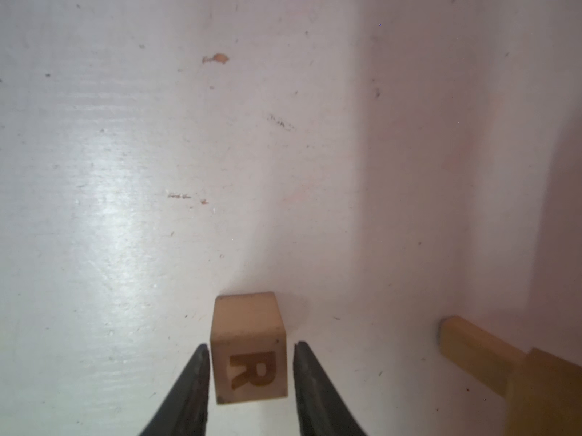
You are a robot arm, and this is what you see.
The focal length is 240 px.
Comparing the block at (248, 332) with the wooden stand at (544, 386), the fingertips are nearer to the block.
